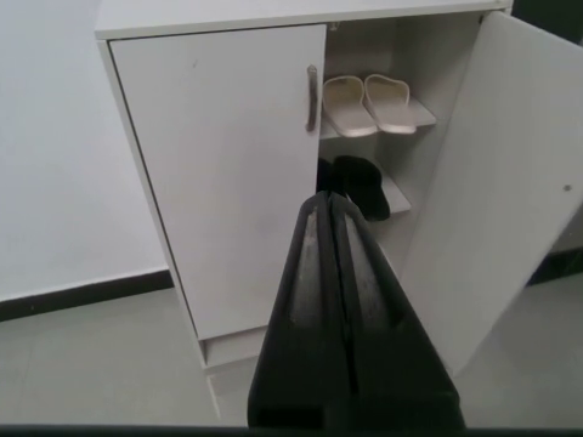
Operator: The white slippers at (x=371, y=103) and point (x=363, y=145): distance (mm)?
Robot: 237 mm
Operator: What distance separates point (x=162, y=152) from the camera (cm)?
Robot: 46.5 cm
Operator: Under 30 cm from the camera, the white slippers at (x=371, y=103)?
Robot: no
